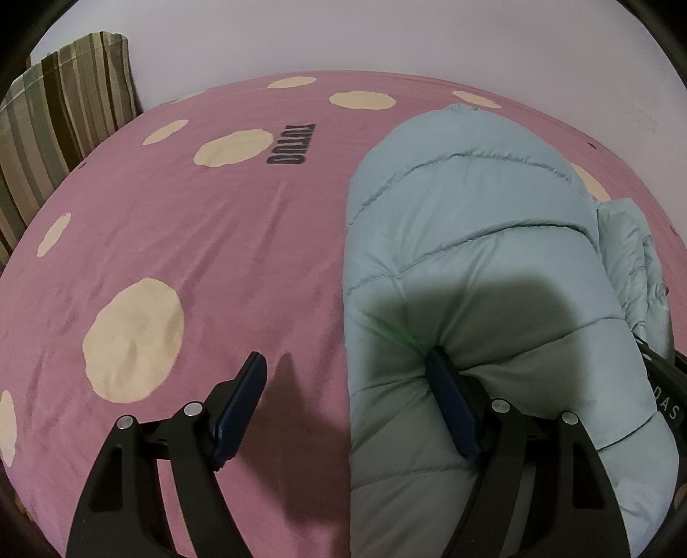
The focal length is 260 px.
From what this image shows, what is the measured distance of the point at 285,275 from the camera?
0.526ft

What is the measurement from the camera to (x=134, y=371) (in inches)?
4.57

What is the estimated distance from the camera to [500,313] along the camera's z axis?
0.295 ft

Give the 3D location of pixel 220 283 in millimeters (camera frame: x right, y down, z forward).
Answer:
(-82, -2, 156)

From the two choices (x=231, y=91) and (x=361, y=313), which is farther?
(x=231, y=91)

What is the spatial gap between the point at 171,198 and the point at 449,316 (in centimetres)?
27.1

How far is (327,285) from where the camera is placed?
156mm

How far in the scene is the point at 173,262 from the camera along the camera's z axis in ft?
0.545

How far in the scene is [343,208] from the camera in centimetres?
19.6

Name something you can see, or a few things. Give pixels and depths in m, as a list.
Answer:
- pale blue quilted puffer jacket [481, 275]: 0.092 m
- pink spotted bed sheet [180, 241]: 0.179 m

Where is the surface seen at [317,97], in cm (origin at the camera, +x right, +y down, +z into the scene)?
(-5.1, -32.4, 36.3)

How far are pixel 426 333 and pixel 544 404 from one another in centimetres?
6.1

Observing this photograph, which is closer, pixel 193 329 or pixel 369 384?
pixel 369 384

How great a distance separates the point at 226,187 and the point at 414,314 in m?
0.209

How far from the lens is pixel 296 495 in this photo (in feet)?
0.292

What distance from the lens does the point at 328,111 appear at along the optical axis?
12.58 inches

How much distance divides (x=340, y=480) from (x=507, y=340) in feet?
0.308

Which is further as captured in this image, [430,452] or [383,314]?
[383,314]
